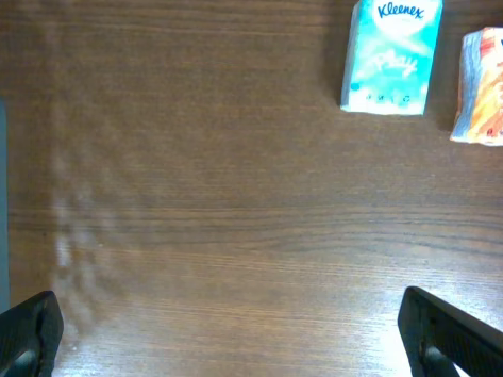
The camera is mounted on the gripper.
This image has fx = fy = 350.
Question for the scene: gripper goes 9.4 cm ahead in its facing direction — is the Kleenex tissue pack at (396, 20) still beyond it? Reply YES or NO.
YES
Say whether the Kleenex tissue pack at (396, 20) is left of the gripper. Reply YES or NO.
NO
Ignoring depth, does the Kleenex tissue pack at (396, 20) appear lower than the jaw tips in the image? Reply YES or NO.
NO
